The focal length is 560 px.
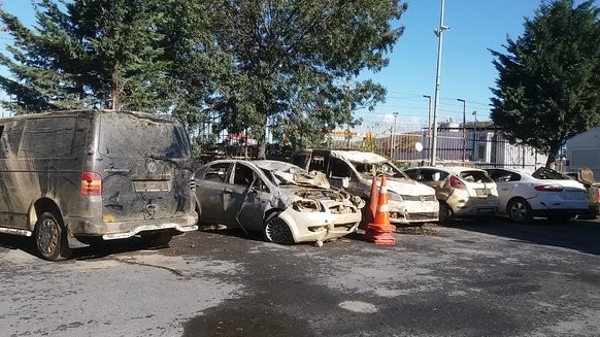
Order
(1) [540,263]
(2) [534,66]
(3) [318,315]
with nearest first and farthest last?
(3) [318,315]
(1) [540,263]
(2) [534,66]

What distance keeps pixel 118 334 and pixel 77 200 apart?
3108 mm

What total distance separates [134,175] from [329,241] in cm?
401

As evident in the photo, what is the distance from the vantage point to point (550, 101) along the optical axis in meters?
21.2

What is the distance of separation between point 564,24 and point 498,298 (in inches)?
725

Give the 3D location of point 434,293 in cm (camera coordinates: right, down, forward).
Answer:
(164, 152, 684)

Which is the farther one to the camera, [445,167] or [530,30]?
[530,30]

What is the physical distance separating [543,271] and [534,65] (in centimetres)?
1525

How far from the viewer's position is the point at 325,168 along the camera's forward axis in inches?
511

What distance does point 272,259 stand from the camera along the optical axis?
8.74m

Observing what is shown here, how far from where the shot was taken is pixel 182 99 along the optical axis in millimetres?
15926

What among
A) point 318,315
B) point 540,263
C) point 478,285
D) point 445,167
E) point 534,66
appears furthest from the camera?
point 534,66

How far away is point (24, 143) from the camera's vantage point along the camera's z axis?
28.3ft

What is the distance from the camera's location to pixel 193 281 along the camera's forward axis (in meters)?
7.19

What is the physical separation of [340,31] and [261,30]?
2329 mm

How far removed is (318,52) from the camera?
54.2 ft

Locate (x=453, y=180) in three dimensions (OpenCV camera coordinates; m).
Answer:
(3.82, 0.31, 14.00)

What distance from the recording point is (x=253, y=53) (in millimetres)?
16547

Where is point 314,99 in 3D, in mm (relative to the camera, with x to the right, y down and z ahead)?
(444, -2045, 16677)

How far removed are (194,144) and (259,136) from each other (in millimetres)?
1912

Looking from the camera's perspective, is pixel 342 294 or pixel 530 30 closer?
pixel 342 294

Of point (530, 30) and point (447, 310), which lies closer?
point (447, 310)

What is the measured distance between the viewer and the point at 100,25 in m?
14.1
